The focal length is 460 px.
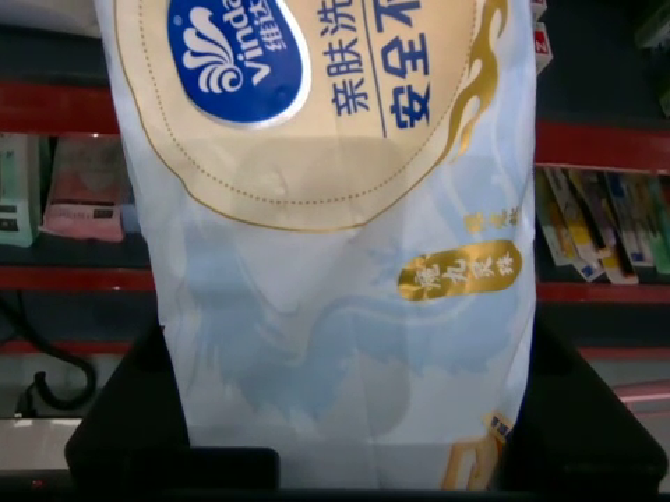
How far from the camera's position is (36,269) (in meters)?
0.649

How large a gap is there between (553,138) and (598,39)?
11.8 centimetres

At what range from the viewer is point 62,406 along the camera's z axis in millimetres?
973

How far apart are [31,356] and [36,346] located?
7.4 cm

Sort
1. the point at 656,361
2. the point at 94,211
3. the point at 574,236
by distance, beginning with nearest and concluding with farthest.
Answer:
1. the point at 94,211
2. the point at 574,236
3. the point at 656,361

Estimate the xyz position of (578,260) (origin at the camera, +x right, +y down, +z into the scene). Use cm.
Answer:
(41.9, 1.6, 82.9)

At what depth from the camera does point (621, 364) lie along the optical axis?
1.282 metres

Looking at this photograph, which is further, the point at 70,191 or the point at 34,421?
the point at 34,421

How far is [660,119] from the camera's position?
409 mm

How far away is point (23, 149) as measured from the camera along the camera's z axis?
2.020ft

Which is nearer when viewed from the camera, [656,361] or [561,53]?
[561,53]

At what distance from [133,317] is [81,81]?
824 mm

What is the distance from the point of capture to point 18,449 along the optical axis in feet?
2.837

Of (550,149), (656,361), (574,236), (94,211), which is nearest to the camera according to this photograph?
(550,149)

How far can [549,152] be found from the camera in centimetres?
40.3

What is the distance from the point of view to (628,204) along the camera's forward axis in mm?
900

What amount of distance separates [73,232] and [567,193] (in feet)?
2.753

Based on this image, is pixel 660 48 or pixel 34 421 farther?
pixel 34 421

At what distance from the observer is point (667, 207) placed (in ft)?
2.984

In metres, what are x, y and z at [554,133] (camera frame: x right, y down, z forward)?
(0.178, -0.097, 0.390)

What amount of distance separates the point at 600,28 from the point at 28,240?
0.757m

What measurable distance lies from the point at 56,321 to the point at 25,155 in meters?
0.513

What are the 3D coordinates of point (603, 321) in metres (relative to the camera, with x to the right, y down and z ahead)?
(0.684, 0.182, 1.230)
